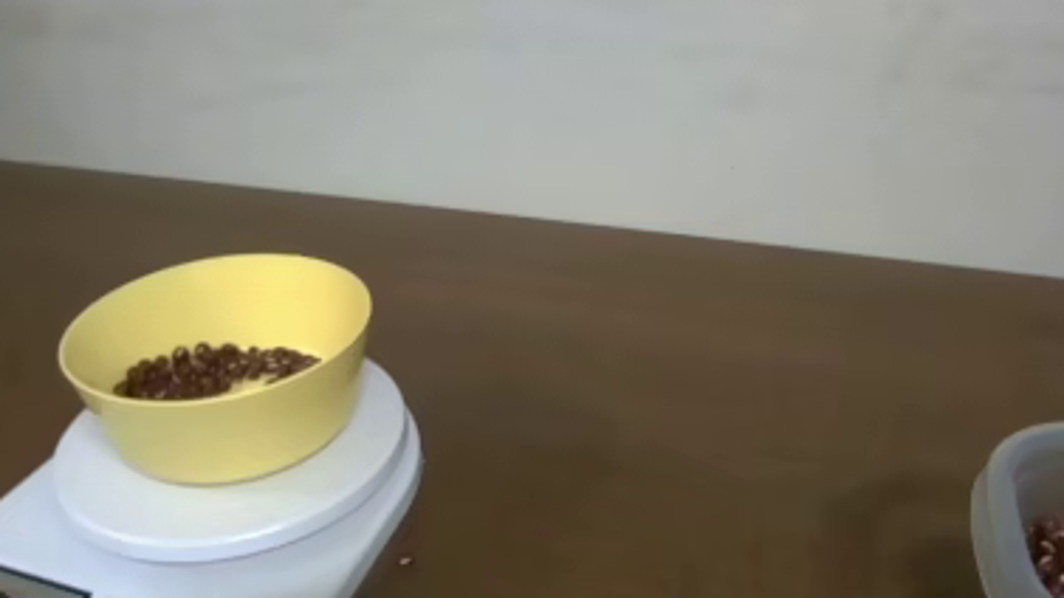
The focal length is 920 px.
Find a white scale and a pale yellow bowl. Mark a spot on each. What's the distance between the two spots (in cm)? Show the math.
White scale: pixel (184, 582), depth: about 31.9 cm
Pale yellow bowl: pixel (266, 300), depth: about 40.7 cm
Difference in the image plane: about 10.0 cm
Depth difference = 40.7 - 31.9 = 8.8 cm
Distance = sqrt(difference in the image plane^2 + depth difference^2) = sqrt(10.0^2 + 8.8^2) = 13.3 cm
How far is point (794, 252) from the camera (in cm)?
59.4
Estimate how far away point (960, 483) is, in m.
0.39
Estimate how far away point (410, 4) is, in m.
0.62
